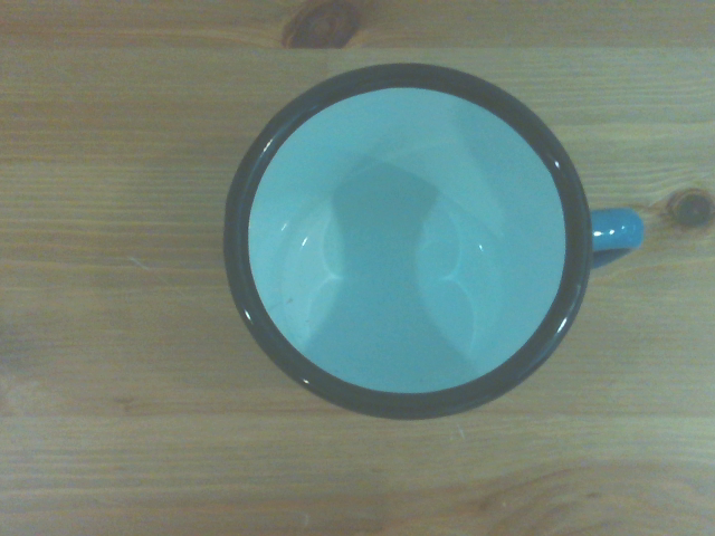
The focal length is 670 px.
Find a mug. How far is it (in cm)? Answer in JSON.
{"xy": [413, 237], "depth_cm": 24.4}
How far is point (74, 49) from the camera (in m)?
0.261
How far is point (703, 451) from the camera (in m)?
0.233
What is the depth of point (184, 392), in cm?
23.7
